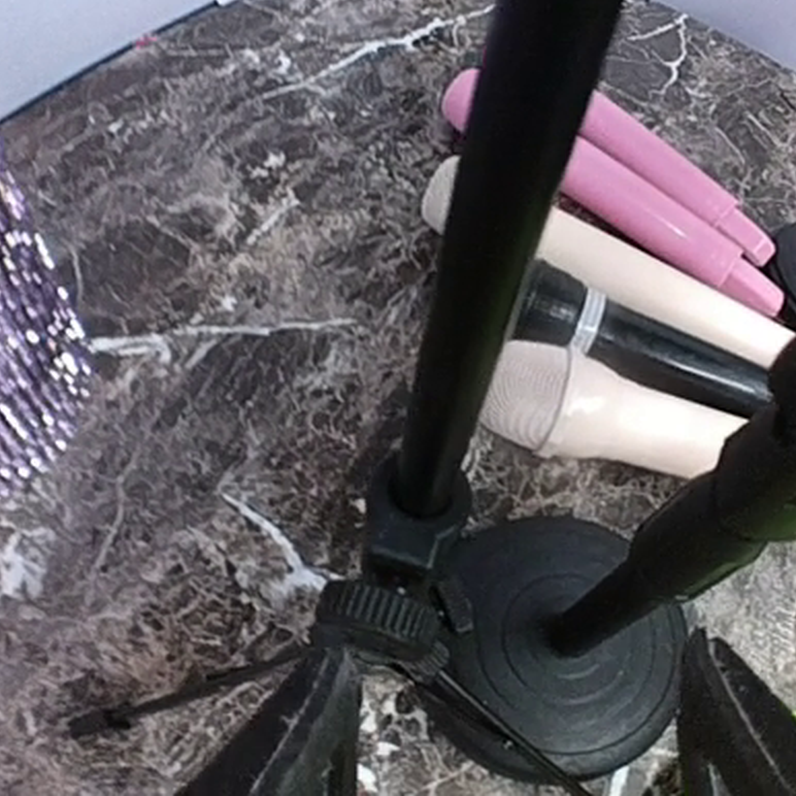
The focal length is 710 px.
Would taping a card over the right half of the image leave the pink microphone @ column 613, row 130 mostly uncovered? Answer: No
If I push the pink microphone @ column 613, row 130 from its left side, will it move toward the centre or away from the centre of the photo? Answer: Away from the centre
